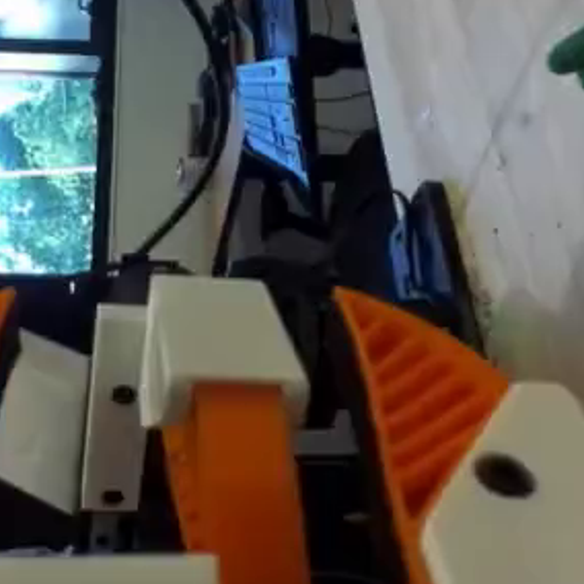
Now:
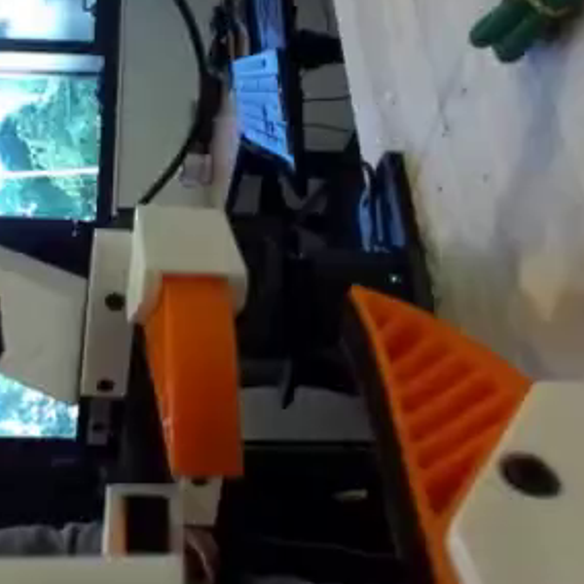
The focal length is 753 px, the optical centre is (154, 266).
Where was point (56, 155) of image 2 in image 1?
[52, 153]
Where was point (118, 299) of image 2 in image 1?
[128, 392]
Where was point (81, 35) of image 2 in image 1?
[77, 35]
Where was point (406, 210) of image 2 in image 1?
[450, 251]
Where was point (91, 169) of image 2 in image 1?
[88, 168]
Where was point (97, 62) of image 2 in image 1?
[93, 62]
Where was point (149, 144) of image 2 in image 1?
[147, 146]
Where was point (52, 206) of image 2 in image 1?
[49, 205]
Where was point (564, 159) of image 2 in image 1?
out of view
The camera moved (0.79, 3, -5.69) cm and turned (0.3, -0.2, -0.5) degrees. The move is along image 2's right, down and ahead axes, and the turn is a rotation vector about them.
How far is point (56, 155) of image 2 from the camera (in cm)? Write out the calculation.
Match in image 1: (52, 153)
Lens distortion: small
With the camera's turn undone = (52, 153) rotated by (-0.3, 0.2, 0.5) degrees = (56, 156)
Parallax in y = 156 - 155 = 1 px, too small to triangulate
Estimated depth ≈ 299.3 cm
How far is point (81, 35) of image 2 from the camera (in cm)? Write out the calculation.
Match in image 1: (77, 35)
Lens distortion: small
With the camera's turn undone = (77, 35) rotated by (-0.3, 0.2, 0.5) degrees = (82, 39)
Parallax in y = 39 - 35 = 4 px, too small to triangulate
Estimated depth ≈ 309.8 cm
